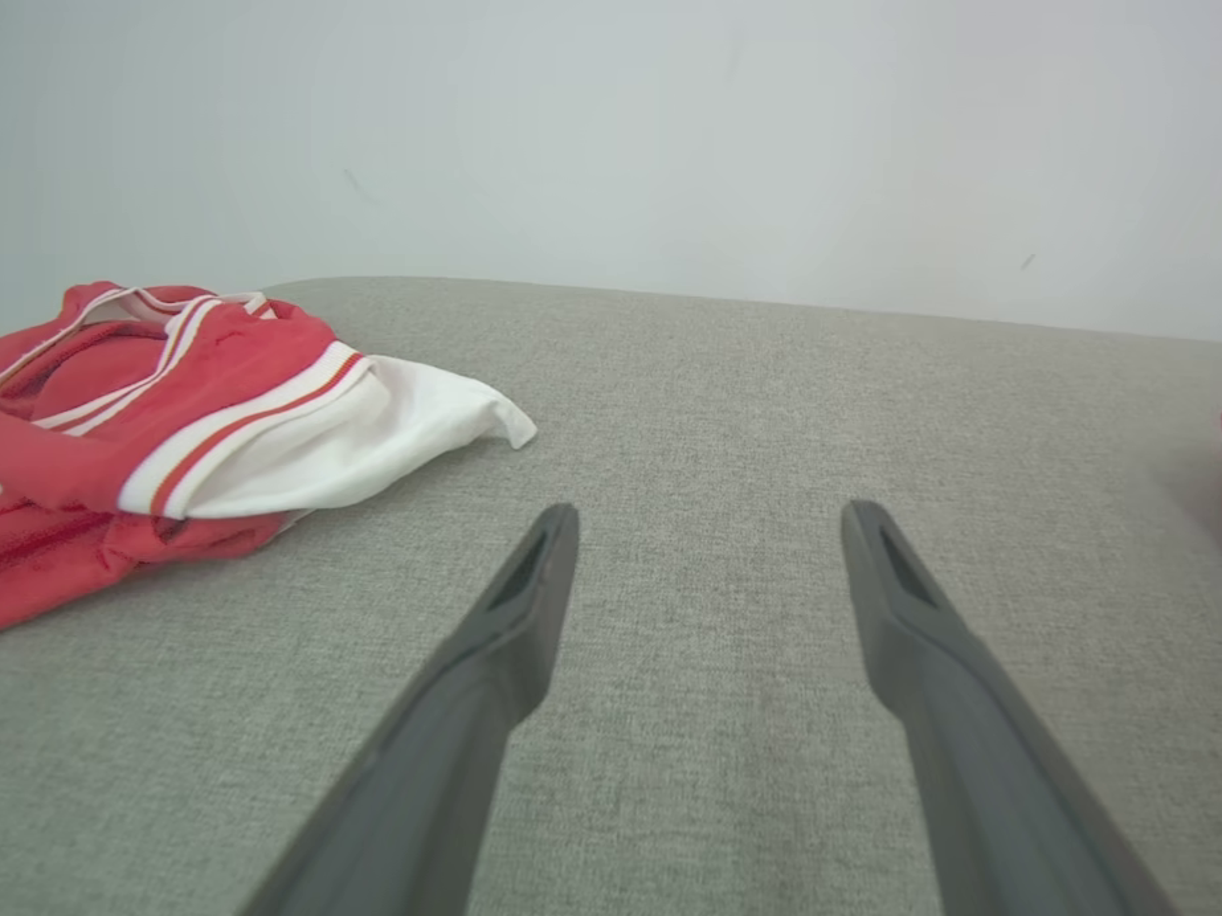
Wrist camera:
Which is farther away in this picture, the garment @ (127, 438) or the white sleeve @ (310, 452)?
The white sleeve.
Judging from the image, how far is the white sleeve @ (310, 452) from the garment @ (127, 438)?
Approx. 0.049 m.
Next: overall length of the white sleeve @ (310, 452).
Approx. 0.118 m.
